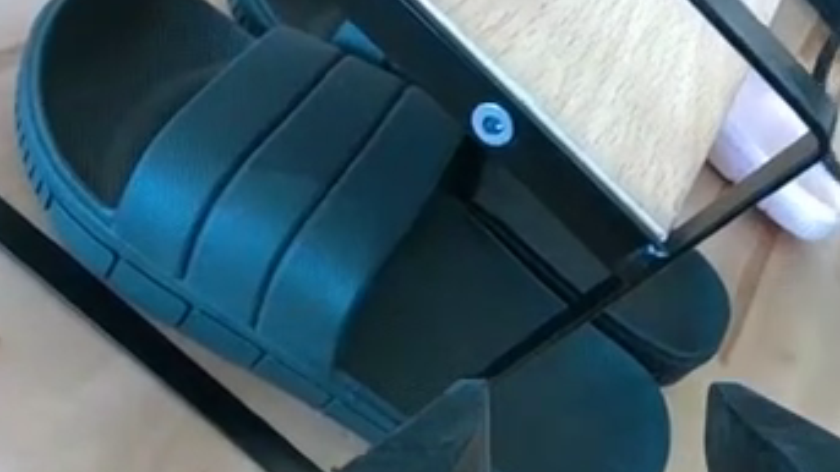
[INFO] lateral gap from the gripper to the black slide near (x=236, y=157): 9.2 cm left.
[INFO] the black slide near (x=236, y=157) along-axis distance ahead of gripper: 12.2 cm.
